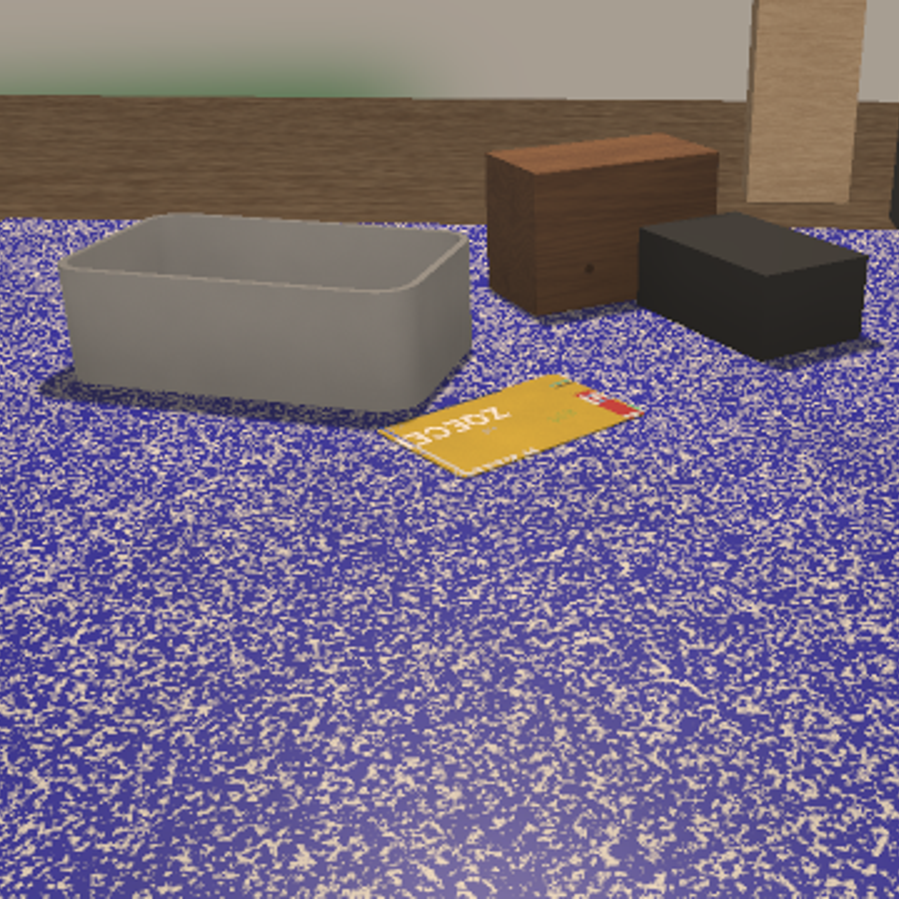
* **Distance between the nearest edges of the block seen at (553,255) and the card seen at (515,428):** 3 inches
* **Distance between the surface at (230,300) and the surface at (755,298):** 8 inches
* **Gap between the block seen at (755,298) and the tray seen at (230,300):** 4 inches
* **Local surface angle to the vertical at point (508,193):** 0 degrees
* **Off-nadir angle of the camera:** 66 degrees
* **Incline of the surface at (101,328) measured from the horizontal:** 90 degrees
